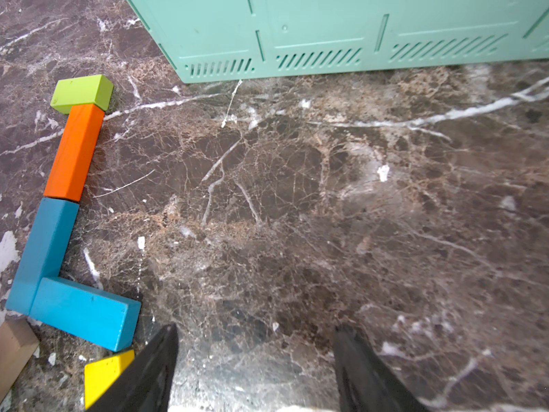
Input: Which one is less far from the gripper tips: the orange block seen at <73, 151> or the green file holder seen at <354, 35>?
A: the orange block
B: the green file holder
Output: B
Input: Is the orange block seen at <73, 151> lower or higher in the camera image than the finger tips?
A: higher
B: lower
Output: A
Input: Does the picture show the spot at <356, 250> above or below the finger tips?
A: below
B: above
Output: B
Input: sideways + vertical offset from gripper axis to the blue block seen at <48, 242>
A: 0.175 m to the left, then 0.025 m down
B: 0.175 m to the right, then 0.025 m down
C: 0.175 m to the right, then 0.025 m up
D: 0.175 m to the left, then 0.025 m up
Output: A
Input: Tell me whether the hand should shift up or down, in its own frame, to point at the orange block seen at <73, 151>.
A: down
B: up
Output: B
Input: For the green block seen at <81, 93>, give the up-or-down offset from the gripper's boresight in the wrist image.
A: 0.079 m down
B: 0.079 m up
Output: B
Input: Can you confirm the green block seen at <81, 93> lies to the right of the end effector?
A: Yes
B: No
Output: B
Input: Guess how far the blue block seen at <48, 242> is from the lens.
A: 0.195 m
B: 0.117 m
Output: A
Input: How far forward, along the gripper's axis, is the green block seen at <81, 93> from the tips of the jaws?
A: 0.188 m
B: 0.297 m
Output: A
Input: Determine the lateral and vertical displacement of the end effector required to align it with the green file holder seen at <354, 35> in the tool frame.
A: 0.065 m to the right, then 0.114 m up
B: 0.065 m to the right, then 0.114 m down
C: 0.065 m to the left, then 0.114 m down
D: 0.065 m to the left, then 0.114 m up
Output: A
